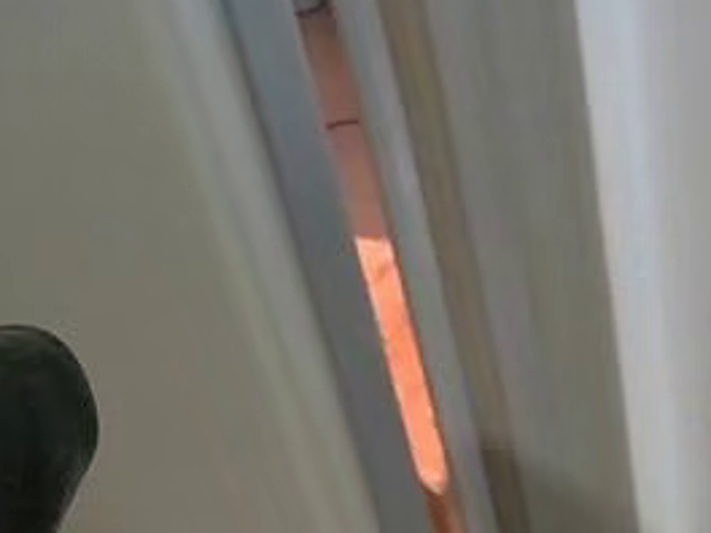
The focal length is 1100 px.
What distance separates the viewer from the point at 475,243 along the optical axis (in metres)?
0.19

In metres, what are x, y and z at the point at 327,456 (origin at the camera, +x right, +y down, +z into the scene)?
(-0.006, 0.043, 0.242)

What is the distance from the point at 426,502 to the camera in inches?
9.45

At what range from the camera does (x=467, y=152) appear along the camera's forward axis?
18.2 cm

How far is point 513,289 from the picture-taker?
196 millimetres

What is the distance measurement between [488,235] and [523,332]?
21 mm

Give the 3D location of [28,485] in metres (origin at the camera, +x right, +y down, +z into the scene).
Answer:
(-0.026, 0.018, 0.086)

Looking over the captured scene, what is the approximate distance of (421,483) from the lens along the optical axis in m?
0.23

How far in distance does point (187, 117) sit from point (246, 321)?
0.05 meters

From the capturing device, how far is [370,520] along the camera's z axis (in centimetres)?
25.1

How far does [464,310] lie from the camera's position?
205mm

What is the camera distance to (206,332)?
226 millimetres

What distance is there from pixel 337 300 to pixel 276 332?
0.057 feet

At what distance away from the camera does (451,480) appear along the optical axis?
0.763 ft

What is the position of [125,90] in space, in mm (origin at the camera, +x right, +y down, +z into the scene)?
(-41, -31, 196)
